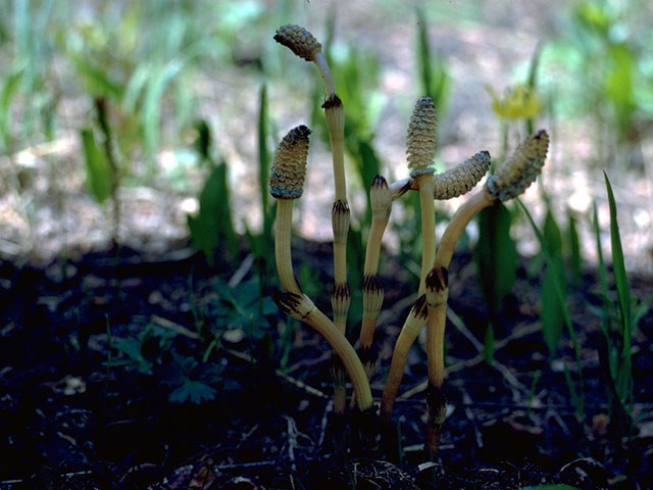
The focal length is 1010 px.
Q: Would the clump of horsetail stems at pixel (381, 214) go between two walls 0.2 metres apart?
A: yes
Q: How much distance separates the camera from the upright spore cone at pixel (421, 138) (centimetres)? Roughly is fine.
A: about 36 centimetres
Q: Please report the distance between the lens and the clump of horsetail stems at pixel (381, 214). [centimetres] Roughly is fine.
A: about 38 centimetres
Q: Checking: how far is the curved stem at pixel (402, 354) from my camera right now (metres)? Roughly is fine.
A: about 0.40 metres
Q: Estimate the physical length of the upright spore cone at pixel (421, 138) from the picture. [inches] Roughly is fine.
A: about 1 inch
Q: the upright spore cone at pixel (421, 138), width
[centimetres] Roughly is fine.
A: about 1 centimetre
